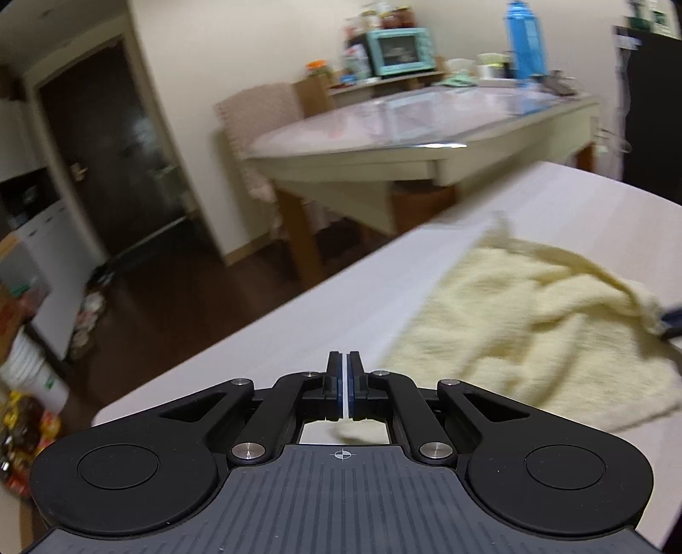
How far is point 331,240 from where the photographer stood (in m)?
1.67

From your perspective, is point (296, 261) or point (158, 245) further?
point (158, 245)

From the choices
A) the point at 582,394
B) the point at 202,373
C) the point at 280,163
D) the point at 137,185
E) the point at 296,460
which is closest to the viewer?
the point at 296,460

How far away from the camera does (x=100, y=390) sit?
1.20 metres

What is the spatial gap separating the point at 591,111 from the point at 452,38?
1115mm

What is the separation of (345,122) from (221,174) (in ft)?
3.85

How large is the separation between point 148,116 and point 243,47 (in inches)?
59.21

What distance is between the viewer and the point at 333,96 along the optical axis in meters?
1.59

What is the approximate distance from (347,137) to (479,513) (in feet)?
1.88

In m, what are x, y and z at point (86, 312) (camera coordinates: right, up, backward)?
(-1.825, -0.213, -1.737)

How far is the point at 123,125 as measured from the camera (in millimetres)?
2134

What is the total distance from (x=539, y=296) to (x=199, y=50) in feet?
6.02

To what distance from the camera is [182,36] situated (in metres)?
1.14

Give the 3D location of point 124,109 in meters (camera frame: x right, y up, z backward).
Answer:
(-1.963, 1.560, -2.066)

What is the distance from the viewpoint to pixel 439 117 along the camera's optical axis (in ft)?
1.75

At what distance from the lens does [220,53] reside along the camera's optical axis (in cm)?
129.0

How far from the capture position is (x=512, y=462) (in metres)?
0.05

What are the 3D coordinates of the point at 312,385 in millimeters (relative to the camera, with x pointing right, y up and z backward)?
(-11, -36, -108)

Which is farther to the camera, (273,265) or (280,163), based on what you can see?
(273,265)

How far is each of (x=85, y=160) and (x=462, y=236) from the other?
10.602 ft

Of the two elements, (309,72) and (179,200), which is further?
(179,200)

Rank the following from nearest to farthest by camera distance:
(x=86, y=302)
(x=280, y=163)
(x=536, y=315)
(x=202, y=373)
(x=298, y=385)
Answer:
(x=298, y=385), (x=536, y=315), (x=202, y=373), (x=280, y=163), (x=86, y=302)

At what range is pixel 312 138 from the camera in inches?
23.75
